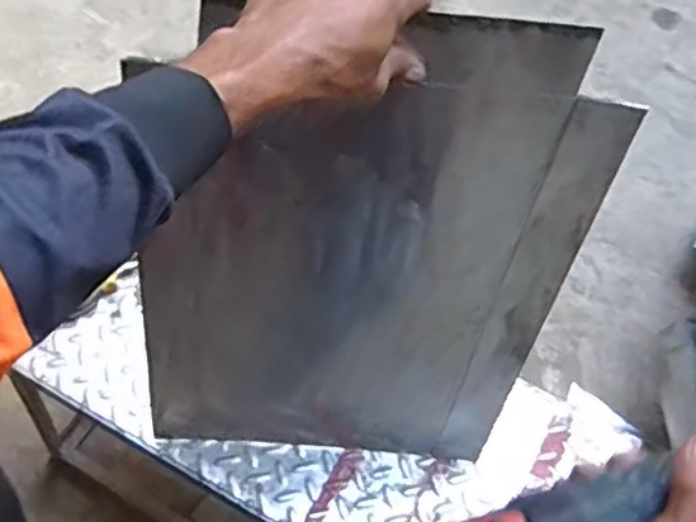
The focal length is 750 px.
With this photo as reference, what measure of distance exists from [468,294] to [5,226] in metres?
0.445

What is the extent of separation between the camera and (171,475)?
1096 millimetres

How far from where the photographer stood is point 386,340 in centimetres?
71.8

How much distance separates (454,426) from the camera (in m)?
0.799

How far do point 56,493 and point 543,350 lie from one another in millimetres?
811

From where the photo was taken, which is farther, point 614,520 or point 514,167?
point 514,167

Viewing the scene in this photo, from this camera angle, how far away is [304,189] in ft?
1.900

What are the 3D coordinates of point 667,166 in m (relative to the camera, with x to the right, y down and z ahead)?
(0.619, -0.179, 1.549)

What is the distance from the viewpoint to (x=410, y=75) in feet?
1.638

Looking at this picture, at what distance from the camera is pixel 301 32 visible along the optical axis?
1.347ft

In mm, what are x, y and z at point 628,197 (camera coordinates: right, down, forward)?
(527, -117, 1495)

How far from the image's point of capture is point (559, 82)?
51.5cm

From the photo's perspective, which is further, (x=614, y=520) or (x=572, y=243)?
(x=572, y=243)

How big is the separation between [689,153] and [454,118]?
120.7cm

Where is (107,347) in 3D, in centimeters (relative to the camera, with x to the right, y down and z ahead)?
(-28.3, 10.3, 85.6)

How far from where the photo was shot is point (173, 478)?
109.0cm

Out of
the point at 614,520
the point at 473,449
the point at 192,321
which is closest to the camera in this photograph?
the point at 614,520

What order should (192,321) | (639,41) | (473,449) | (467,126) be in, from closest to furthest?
(467,126) < (192,321) < (473,449) < (639,41)

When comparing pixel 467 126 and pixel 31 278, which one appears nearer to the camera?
pixel 31 278

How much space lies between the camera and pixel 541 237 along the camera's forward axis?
0.614 meters

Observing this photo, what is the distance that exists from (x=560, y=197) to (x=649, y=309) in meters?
0.888

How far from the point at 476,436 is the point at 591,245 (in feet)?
2.410

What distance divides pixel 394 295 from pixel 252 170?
19.4 centimetres
